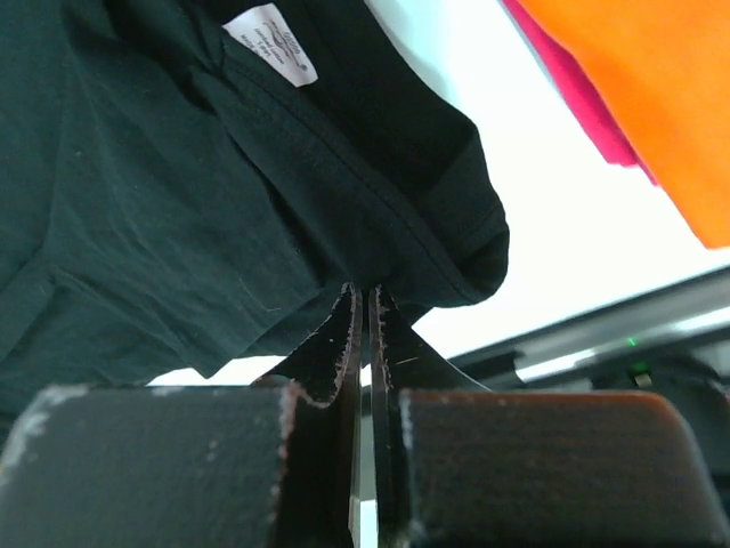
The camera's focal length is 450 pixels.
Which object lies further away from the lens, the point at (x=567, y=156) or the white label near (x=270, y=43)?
Looks like the point at (x=567, y=156).
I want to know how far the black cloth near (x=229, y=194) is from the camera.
It's roughly 19.1 cm from the lens.
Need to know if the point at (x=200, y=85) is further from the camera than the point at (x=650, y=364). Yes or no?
No
